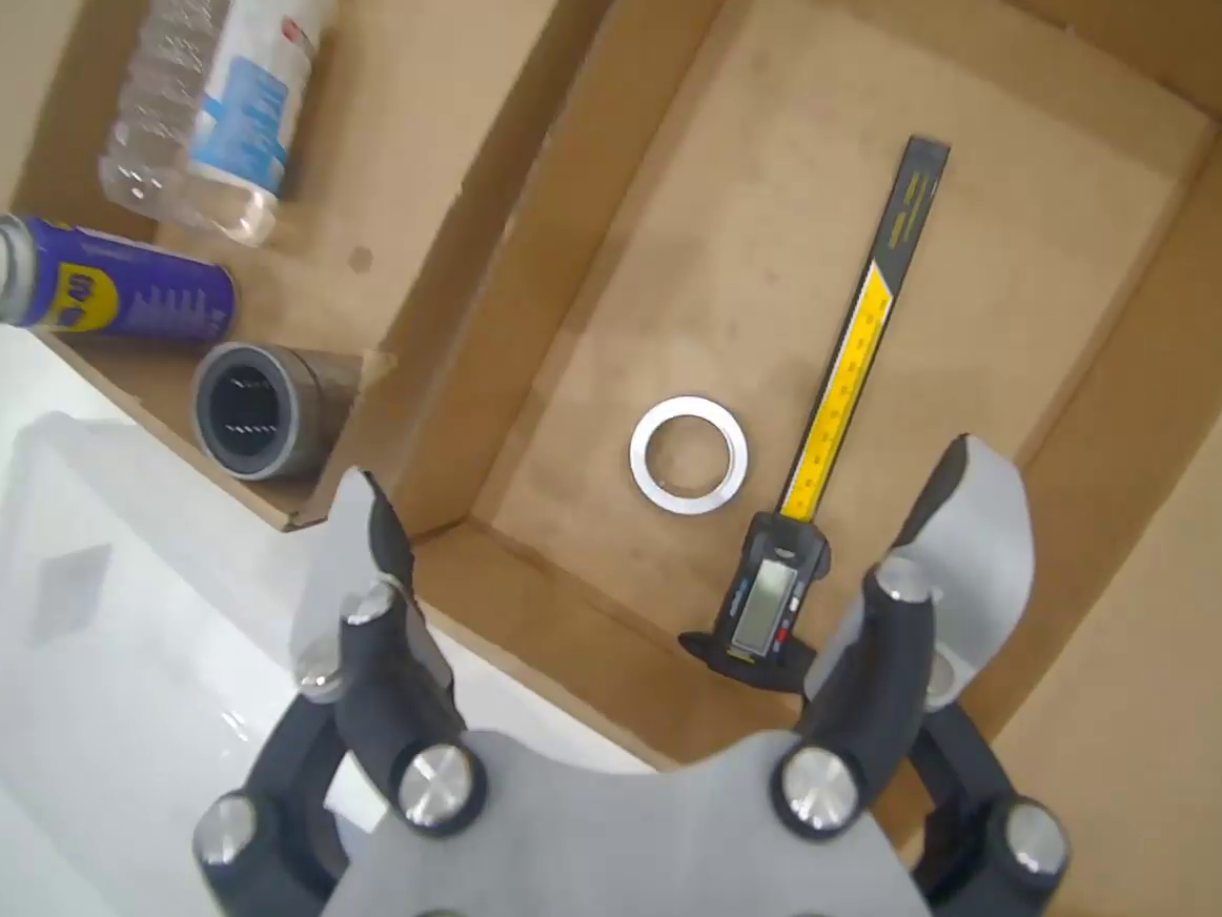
Question: The dark grey metal cylinder — how wide is it in reality? Roughly is fine.
Answer: 58 mm

Question: What's the distance from my viewpoint to the dark grey metal cylinder? Roughly is fine.
Answer: 194 mm

Question: Tell me the distance between the camera and the blue spray can. Roughly is fine.
Answer: 201 mm

